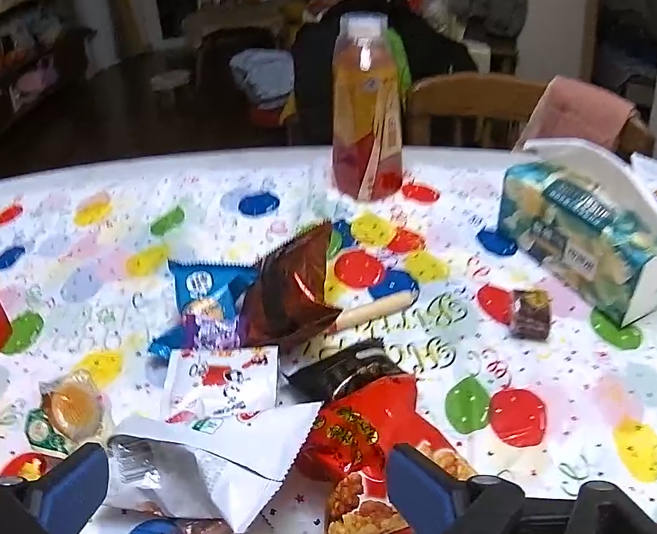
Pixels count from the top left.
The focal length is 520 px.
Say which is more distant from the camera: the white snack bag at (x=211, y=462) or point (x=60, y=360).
Point (x=60, y=360).
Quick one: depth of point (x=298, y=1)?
385.8 centimetres.
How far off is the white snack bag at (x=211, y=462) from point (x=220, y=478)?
1.0 centimetres.
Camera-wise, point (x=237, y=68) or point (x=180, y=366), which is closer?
Point (x=180, y=366).
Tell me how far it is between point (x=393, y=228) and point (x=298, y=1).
398.4 centimetres.
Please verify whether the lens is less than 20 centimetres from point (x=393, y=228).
No.
